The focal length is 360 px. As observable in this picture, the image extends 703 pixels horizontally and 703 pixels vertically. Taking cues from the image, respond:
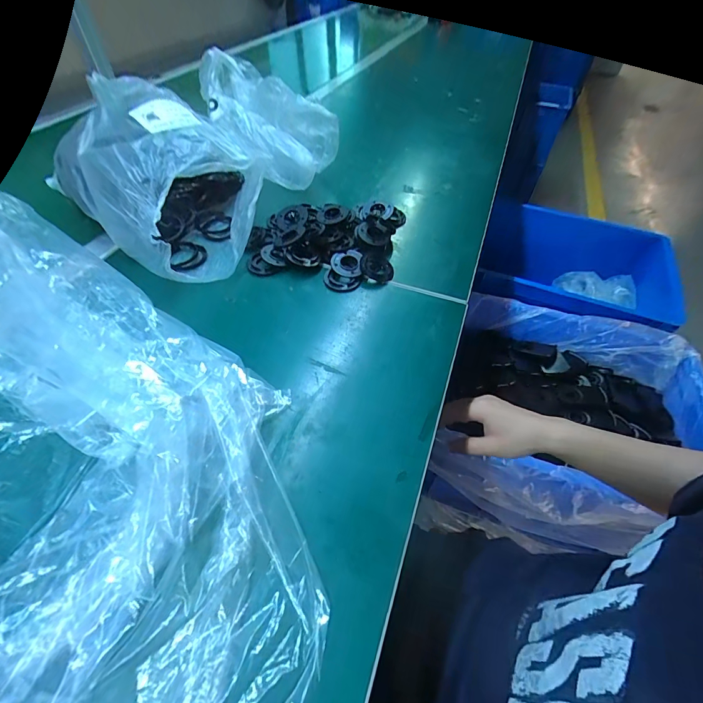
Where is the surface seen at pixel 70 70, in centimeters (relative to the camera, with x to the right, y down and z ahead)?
(-67.9, -67.9, 86.7)

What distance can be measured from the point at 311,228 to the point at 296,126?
17.8 centimetres

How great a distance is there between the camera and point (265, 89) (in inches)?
19.94

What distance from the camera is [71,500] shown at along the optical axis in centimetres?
25.5

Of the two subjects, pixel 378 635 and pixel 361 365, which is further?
pixel 361 365

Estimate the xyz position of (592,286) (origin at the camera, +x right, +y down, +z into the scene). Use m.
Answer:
(0.774, -0.210, 1.153)

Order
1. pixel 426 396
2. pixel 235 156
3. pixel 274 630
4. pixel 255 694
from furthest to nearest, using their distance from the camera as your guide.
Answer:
1. pixel 235 156
2. pixel 426 396
3. pixel 274 630
4. pixel 255 694

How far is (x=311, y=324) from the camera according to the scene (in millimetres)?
388

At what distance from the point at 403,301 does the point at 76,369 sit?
317 millimetres

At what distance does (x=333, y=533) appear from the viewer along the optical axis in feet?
0.86

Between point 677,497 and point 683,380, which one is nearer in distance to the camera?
point 677,497

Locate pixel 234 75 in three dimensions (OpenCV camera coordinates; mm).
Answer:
(-182, -428, 557)

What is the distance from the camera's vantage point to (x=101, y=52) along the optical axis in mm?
748

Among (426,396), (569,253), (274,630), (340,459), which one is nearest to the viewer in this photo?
(274,630)

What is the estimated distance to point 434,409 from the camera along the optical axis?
0.33 meters

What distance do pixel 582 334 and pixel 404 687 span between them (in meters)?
0.77

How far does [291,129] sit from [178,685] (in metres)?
0.60

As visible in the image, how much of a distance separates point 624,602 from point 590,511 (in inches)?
16.70

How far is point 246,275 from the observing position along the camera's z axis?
43.4 centimetres

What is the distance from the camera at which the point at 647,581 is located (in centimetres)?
23.5

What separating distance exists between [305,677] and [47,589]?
0.17 meters

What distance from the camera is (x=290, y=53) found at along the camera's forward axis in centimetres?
189.8
